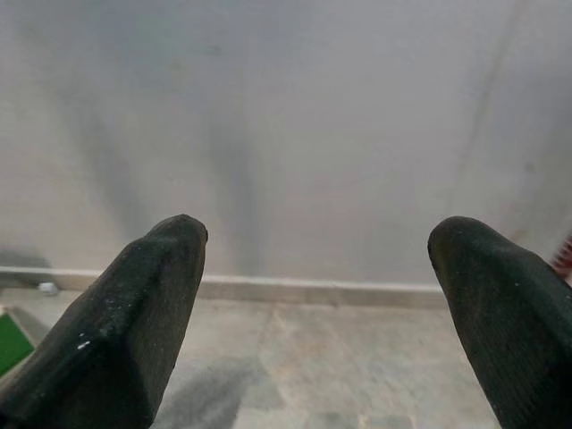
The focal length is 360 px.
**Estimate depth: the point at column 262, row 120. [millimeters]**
About 723 millimeters from the camera.

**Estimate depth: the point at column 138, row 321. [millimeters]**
About 60 millimeters from the camera.

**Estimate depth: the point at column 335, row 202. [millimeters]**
About 803 millimeters from the camera.

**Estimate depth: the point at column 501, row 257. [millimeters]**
About 73 millimeters from the camera.

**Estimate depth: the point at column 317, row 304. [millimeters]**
About 1006 millimeters from the camera.

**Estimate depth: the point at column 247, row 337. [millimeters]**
About 938 millimeters from the camera.

